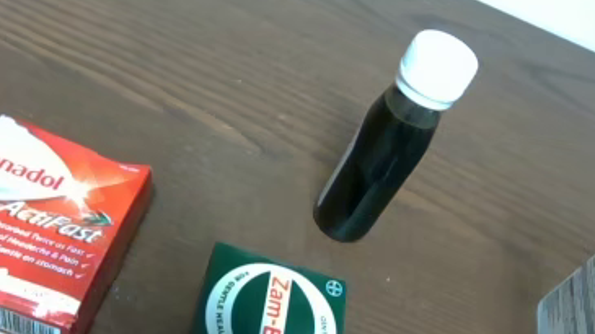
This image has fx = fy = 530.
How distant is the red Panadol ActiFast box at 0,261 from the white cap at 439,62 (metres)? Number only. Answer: 0.188
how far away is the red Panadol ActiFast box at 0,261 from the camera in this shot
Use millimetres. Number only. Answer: 194
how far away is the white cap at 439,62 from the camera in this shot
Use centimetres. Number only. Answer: 21.8
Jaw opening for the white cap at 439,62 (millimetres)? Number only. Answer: 29
